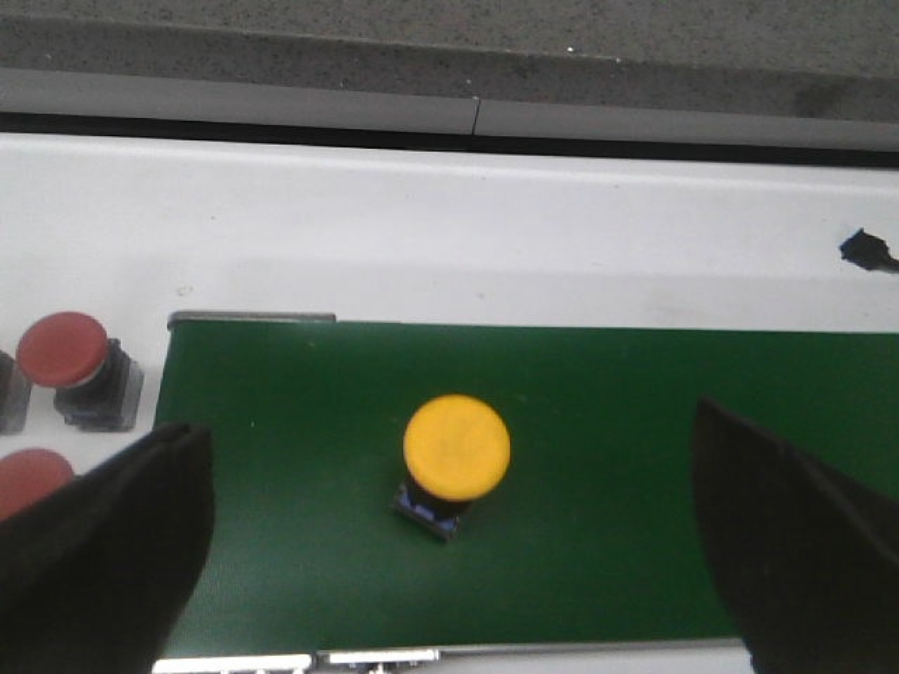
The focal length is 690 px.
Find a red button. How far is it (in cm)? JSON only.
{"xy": [63, 347], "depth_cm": 31.7}
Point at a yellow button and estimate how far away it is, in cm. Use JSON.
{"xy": [457, 445], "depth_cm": 25.2}
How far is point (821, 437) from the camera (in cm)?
34.6
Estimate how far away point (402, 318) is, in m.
0.425
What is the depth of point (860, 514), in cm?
7.9
